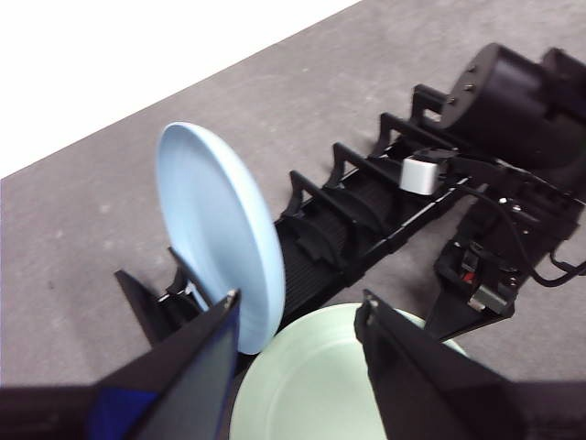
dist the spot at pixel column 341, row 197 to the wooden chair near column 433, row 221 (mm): not in frame
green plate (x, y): column 311, row 385
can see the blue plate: yes
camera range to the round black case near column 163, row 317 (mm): not in this picture
